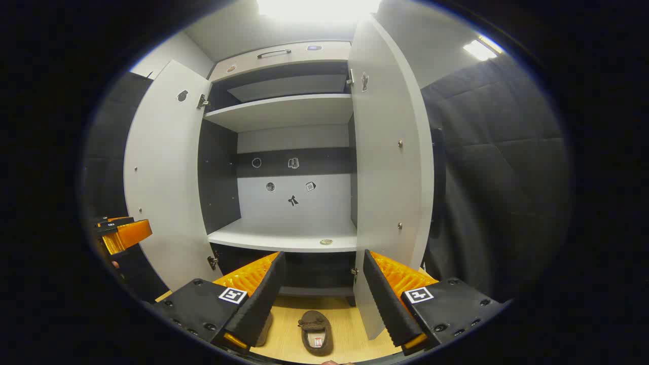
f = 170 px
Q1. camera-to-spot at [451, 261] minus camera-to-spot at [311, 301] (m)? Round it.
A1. 0.20

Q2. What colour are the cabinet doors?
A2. The cabinet doors are white.

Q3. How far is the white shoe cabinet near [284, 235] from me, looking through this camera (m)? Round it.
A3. 0.46

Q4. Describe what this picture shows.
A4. A fisheye view of a white cabinet with its doors open and mostly empty shelves, with black and orange gripper fingers in front and a brown shoe on the floor below.

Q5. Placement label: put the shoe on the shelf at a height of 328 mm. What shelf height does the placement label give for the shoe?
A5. 328 mm

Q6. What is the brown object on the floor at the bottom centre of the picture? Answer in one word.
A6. Shoe

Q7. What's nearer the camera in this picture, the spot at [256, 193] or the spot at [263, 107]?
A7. spot at [263, 107]

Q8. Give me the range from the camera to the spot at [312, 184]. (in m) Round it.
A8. 0.66

